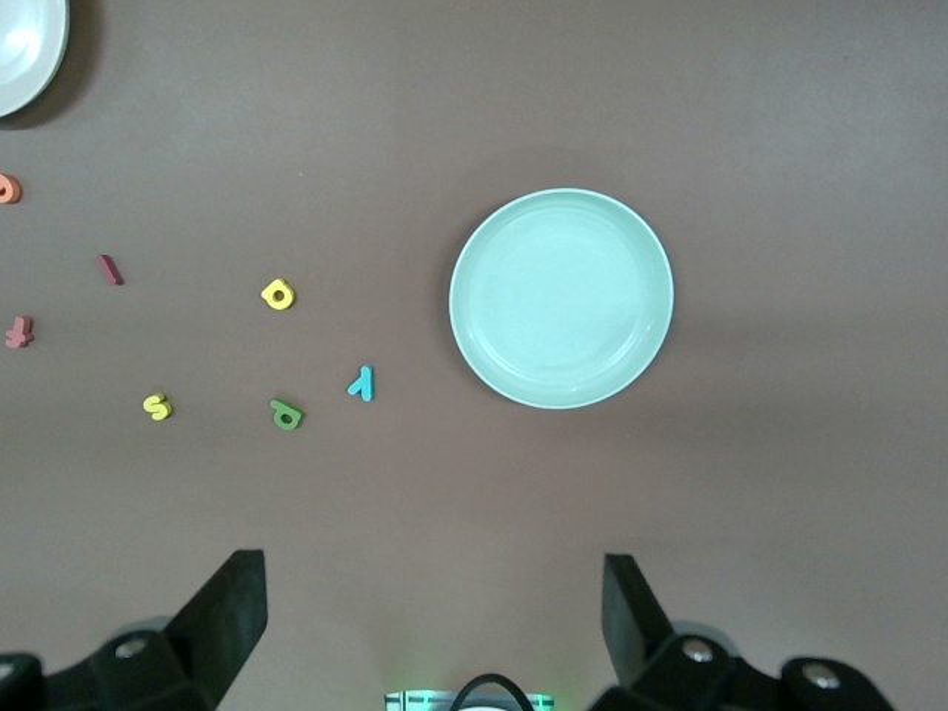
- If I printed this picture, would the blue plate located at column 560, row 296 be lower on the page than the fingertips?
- No.
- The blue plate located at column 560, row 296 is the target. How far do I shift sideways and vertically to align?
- 9.1 centimeters right, then 7.3 centimeters up.
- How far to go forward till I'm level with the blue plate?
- 37.5 centimeters.
